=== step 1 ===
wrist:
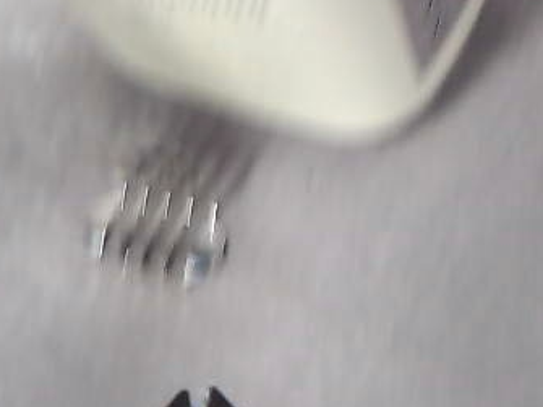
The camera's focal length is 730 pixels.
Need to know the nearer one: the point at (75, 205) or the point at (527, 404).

the point at (527, 404)

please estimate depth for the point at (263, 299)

17.6 inches

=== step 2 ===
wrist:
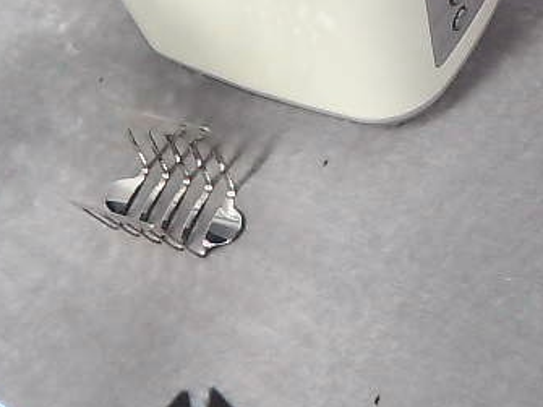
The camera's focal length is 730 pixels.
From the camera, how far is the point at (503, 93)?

19.3 inches

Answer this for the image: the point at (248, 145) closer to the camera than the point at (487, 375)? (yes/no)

no

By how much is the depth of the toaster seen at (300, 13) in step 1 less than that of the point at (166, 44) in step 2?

7.5 inches

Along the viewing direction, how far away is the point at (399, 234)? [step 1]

17.1 inches

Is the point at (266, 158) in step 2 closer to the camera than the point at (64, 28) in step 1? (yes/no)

yes

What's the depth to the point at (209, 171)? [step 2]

20.7 inches

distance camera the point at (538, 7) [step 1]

18.3 inches

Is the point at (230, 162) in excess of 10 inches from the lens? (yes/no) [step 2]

yes

